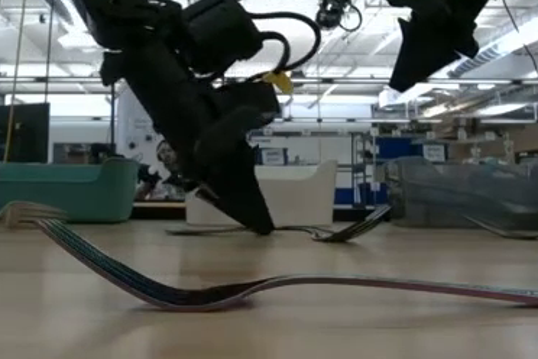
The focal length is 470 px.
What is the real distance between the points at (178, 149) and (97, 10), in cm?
14.1
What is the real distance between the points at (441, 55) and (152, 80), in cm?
35.0
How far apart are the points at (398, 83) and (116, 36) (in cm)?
32.7
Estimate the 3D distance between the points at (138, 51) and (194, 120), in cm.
8.4
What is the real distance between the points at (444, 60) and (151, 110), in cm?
35.3
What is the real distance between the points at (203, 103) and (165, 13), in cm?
8.8
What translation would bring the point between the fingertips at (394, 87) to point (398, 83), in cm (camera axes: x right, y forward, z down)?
-0.3, -1.9, -0.3
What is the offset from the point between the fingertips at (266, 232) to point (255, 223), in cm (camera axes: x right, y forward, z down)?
-1.2, -1.6, -1.0
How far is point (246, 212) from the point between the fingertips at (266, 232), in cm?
3.4
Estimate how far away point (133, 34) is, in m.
0.436
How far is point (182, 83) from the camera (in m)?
0.429
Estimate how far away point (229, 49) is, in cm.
45.3
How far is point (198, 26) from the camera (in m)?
0.444
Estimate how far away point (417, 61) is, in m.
0.525
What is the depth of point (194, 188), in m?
0.520
